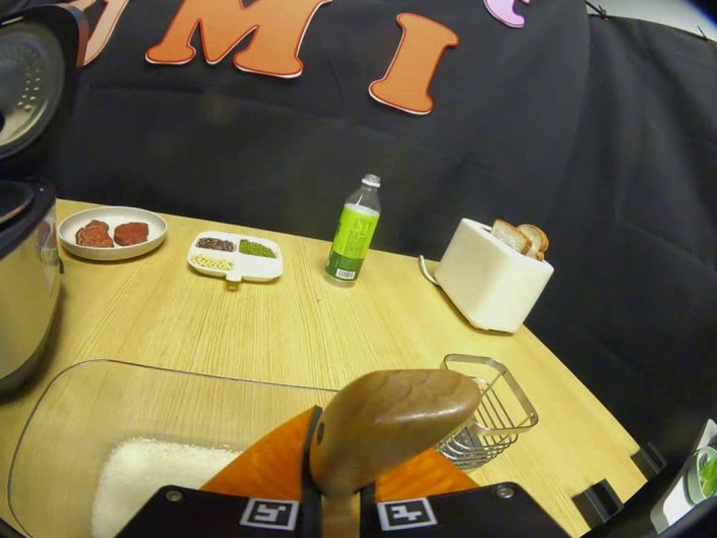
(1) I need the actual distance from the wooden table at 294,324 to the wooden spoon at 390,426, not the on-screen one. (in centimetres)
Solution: Best guess: 34.6 centimetres.
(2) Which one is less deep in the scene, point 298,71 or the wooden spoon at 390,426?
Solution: Closer: the wooden spoon at 390,426
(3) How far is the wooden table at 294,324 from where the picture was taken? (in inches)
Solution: Around 15.9 inches.
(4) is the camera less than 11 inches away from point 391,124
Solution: no
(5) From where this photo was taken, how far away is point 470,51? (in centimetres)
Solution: Looks like 59.5 centimetres.
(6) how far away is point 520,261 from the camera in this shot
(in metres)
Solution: Depth: 0.479 metres.
